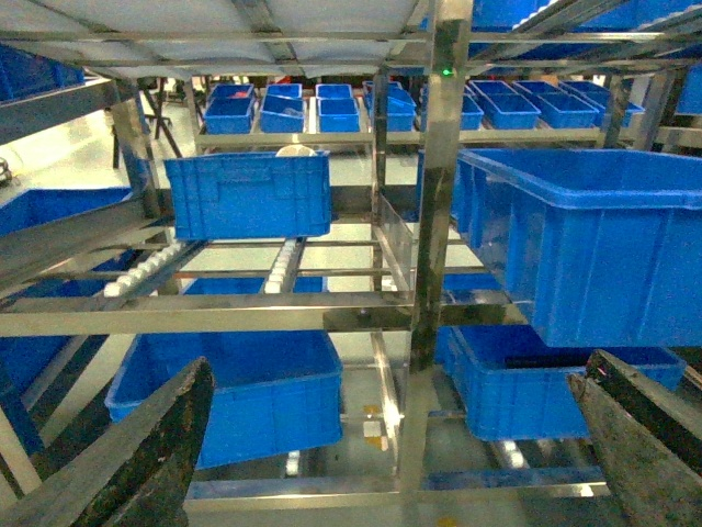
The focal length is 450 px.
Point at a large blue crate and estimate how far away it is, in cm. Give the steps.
Location: (252, 194)
Edges: (172, 197), (330, 193)
Size in pixels = √((330 - 172)² + (197 - 193)²) = 158 px
Physical size ≈ 30.6 cm
Depth = focal length · physical size / size in pixels = 450 · 30.6 / 158 = 87.2 cm
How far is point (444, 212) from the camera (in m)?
0.54
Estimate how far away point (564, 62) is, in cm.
97.1
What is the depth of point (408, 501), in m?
0.83
